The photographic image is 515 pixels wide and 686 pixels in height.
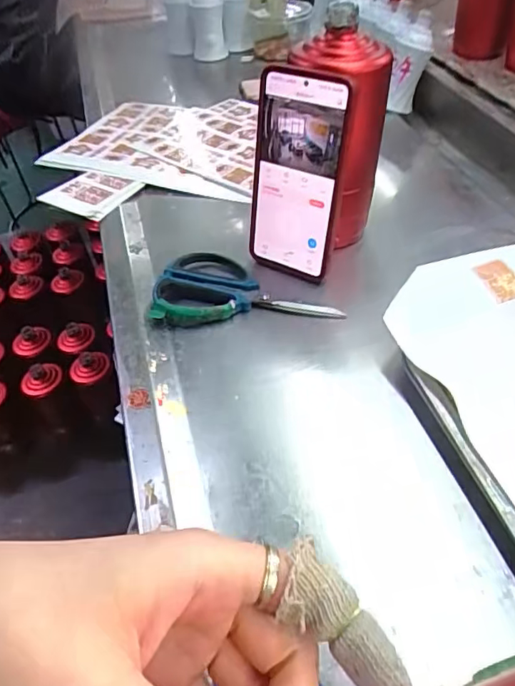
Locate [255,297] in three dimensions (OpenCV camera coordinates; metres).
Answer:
(-0.002, -0.040, 0.467)

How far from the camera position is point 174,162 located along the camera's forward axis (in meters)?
0.65

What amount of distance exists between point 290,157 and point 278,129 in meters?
0.02

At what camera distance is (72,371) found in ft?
3.31

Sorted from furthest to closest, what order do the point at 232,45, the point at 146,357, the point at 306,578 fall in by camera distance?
the point at 232,45
the point at 146,357
the point at 306,578

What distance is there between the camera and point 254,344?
0.43 m

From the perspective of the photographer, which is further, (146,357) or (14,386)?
(14,386)

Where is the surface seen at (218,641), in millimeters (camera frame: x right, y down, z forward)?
(-14, 107, 192)

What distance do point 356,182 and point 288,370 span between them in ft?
0.62

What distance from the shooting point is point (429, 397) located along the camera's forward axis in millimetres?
368

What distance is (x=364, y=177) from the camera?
48.5 centimetres

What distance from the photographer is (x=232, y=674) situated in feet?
0.63

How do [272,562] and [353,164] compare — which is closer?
[272,562]

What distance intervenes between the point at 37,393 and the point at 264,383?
2.369 ft

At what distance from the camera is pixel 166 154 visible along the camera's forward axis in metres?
0.67

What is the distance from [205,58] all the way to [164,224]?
0.58 meters

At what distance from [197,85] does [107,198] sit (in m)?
0.65

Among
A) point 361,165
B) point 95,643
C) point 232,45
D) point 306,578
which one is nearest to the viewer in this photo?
point 95,643

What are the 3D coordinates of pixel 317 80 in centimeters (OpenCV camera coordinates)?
(4.6, -20.4, 41.5)

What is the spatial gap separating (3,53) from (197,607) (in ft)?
5.29

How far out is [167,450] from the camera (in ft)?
1.20

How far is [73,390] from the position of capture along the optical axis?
1.01m

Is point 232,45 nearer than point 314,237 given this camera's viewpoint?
No
